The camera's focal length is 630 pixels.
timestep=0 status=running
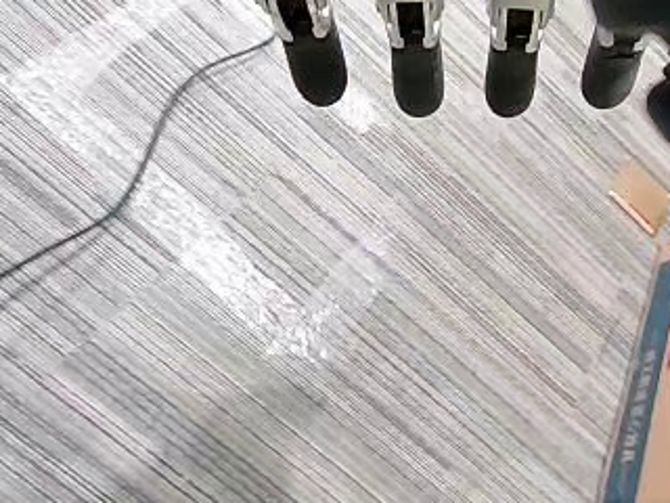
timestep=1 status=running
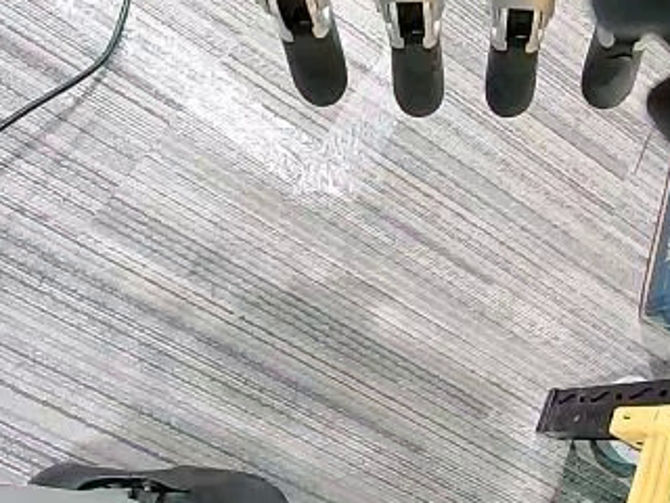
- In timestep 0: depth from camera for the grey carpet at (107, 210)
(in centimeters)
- It's 65.5 centimeters away.
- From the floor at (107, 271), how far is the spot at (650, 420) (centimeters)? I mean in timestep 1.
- About 46.2 centimeters, straight-line.
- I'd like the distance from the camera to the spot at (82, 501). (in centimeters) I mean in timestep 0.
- 56.1 centimeters or so.
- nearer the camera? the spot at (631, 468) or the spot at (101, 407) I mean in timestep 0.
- The closer one is the spot at (101, 407).
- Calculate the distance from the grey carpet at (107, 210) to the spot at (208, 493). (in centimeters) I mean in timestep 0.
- I get 27.4 centimeters.
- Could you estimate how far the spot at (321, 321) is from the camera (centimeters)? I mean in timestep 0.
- The camera is 68.2 centimeters from the spot at (321, 321).
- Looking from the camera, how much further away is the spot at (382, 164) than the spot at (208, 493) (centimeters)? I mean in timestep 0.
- Roughly 19.7 centimeters farther from the camera.
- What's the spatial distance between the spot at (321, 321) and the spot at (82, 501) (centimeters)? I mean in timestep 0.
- It comes to 24.5 centimeters.
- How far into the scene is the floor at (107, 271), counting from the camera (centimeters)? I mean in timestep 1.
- 57.7 centimeters, roughly.
